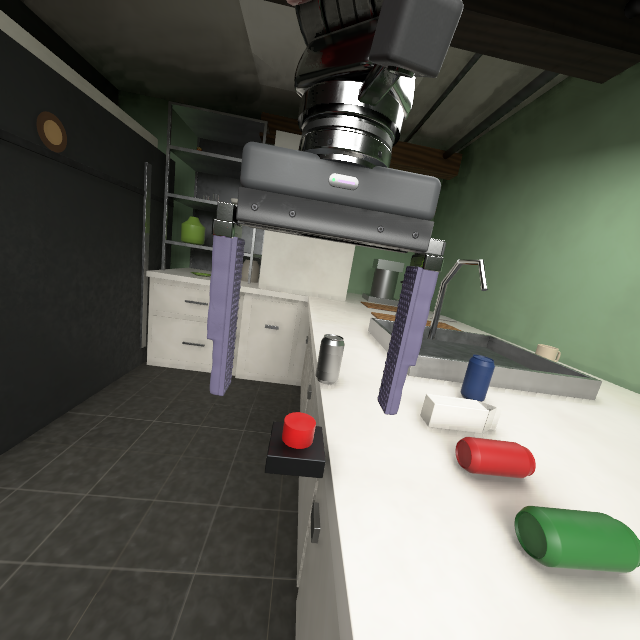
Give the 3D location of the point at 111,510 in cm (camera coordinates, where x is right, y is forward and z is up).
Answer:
(-93.2, 123.8, -85.1)

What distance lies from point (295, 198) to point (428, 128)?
3.26 metres

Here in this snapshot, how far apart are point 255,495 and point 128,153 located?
2.48 m

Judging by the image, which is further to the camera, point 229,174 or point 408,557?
point 229,174

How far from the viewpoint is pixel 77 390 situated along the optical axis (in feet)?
6.19

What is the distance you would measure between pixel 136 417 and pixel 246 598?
136.3 cm

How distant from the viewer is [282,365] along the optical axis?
8.788ft

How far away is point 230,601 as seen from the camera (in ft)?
3.24

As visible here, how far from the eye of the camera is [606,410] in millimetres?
913

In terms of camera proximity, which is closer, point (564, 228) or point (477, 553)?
point (477, 553)

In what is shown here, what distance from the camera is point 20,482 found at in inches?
51.08

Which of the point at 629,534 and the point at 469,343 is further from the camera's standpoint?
the point at 469,343

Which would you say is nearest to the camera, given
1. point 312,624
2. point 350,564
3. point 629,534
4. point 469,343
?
point 350,564

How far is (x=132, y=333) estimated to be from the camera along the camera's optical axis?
243.6 centimetres

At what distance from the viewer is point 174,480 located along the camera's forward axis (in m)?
1.44

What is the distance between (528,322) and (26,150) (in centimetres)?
294.9

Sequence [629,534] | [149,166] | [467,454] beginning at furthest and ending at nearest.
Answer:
1. [149,166]
2. [467,454]
3. [629,534]

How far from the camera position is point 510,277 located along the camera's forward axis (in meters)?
2.04

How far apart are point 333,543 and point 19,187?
1974 mm

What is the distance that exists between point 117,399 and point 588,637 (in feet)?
8.25

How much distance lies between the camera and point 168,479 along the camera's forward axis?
1.44 metres

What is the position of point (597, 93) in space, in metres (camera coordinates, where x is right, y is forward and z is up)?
(1.589, 1.586, 1.297)

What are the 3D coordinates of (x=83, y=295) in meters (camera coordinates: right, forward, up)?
(-1.551, 1.816, 0.161)
